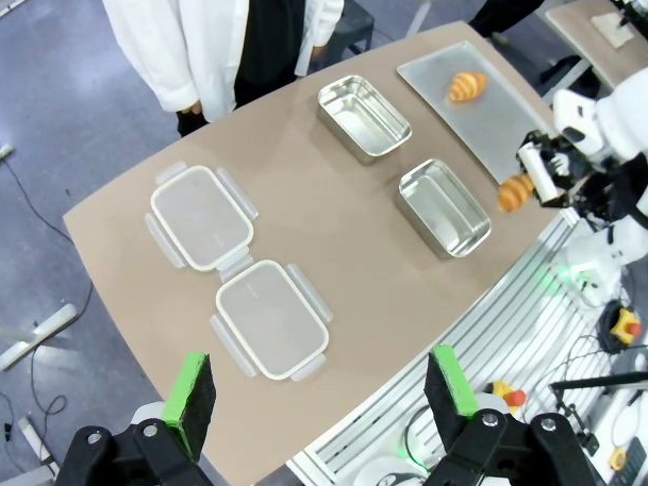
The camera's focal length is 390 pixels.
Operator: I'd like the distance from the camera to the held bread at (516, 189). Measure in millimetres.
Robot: Around 549 mm.
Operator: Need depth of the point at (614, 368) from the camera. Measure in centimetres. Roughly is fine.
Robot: Around 88 cm.
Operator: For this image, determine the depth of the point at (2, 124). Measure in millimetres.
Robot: Around 1534 mm.
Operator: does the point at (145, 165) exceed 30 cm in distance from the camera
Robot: Yes.
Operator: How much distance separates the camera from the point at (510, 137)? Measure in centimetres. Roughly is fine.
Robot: Around 87 cm.
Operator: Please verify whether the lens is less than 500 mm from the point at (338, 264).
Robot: No.
